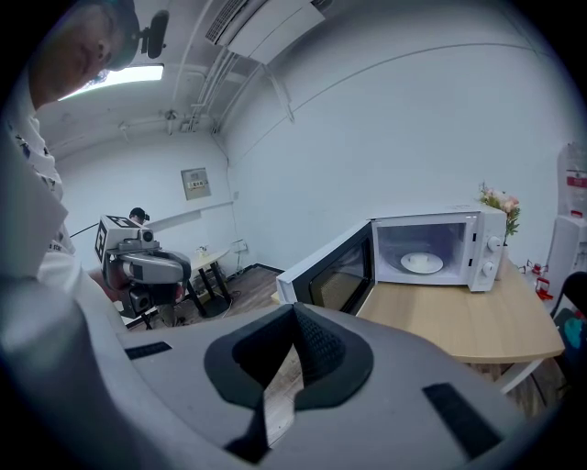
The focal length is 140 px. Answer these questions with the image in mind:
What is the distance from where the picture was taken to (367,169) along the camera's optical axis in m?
1.023

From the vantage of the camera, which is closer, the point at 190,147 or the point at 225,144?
the point at 190,147

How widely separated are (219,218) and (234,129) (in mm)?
1756

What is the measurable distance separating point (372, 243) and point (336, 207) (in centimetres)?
96.5

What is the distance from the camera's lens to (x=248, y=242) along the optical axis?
274.3 cm

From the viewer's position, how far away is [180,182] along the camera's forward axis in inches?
79.74

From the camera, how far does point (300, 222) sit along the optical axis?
5.512ft

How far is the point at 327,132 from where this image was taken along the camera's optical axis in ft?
3.719

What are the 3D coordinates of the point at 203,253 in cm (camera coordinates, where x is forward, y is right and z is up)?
(164.9, -122.9, -23.4)

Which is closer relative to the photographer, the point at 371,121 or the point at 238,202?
the point at 371,121

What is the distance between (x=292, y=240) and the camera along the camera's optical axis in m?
1.864

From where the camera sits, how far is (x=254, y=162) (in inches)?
77.61

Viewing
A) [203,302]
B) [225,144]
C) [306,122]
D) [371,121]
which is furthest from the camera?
[225,144]

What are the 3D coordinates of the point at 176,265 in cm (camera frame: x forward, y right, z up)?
(13.6, -14.3, -3.6)

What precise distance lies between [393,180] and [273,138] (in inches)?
59.34

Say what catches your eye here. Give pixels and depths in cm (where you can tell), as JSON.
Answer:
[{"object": "lit microwave", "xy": [441, 220]}, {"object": "dish", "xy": [423, 262], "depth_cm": 38.5}]

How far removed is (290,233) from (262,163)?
43.17 inches

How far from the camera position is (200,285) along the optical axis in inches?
78.79
